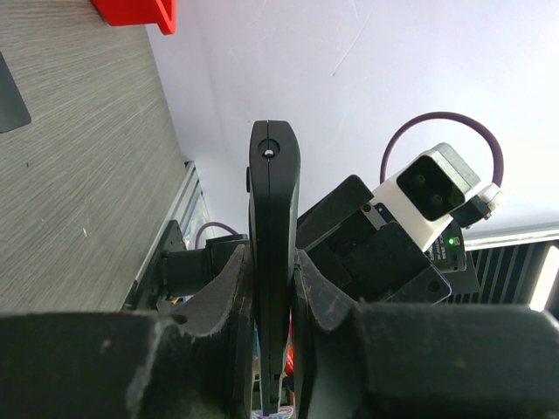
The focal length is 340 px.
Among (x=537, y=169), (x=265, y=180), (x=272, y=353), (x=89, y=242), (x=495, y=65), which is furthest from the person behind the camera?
(x=537, y=169)

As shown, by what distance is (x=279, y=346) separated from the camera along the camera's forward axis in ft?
0.410

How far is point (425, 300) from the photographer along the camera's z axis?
21.9cm

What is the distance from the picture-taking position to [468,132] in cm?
71.7

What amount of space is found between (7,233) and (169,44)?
483 mm

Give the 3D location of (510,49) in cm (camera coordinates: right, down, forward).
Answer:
(42.8, -30.2, 63.1)

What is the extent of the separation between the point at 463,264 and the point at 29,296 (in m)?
0.346

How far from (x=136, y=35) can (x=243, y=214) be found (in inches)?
16.70

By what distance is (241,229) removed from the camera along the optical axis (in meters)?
0.830

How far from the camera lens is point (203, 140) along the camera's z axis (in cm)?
70.6

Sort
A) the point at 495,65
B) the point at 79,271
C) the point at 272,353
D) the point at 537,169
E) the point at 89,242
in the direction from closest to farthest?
the point at 272,353, the point at 79,271, the point at 89,242, the point at 495,65, the point at 537,169

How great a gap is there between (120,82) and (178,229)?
0.234 meters

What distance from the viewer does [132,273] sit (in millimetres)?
399

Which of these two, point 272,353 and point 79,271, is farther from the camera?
point 79,271

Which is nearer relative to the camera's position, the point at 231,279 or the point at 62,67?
the point at 231,279

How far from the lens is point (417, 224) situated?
0.807 feet

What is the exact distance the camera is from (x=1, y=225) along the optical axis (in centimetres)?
22.6

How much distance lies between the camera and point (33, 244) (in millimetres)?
253

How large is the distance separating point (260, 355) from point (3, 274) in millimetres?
200

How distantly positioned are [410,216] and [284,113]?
489mm

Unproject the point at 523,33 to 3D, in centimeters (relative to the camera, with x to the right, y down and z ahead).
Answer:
(44.2, -32.4, 61.7)

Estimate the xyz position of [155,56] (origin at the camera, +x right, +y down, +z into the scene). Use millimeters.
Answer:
(-224, -277, 607)

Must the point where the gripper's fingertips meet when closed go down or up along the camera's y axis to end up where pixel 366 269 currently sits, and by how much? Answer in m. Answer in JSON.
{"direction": "down", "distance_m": 0.021}

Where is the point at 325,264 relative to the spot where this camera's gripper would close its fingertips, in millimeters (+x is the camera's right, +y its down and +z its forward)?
(35, 18, 90)

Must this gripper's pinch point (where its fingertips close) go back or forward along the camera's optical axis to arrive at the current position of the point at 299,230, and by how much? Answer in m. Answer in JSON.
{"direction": "forward", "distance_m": 0.078}

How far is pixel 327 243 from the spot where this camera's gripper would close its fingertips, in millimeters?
98
